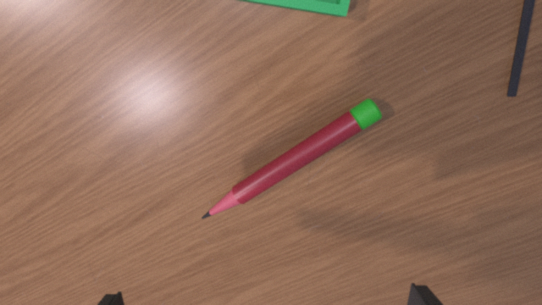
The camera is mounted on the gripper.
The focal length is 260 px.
Left or right of the claw is the hex key?
=> right
Would the tool's pointing direction hit within 1.2 inches of the marker?
=> nope
i need the depth for the hex key
No need to be exact. Write numbers in words.
=> five inches
